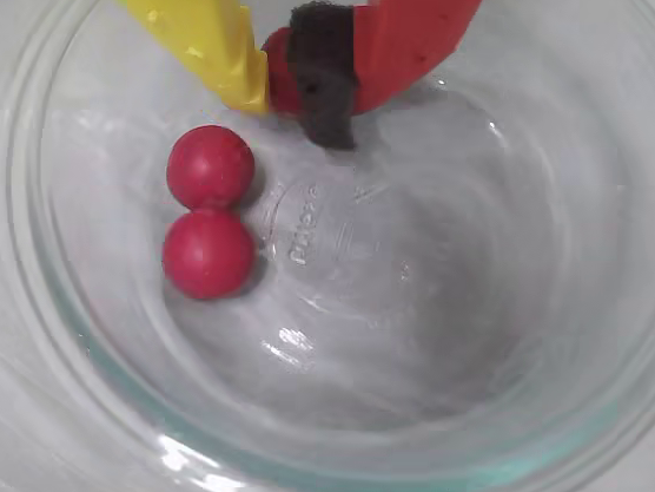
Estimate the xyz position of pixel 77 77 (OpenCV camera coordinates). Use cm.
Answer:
(-10.6, -7.1, 11.3)

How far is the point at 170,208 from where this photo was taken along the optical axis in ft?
0.377

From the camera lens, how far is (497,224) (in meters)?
0.121

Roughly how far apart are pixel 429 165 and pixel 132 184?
12.2 cm

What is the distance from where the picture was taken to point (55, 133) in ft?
0.364

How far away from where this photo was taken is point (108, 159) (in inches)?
4.44

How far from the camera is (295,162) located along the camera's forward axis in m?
0.116

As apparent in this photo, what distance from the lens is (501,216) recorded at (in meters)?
0.122

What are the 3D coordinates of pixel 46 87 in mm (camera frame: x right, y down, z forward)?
(-118, -66, 111)

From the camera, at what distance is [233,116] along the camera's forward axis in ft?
0.378

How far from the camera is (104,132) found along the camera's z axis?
0.371 feet
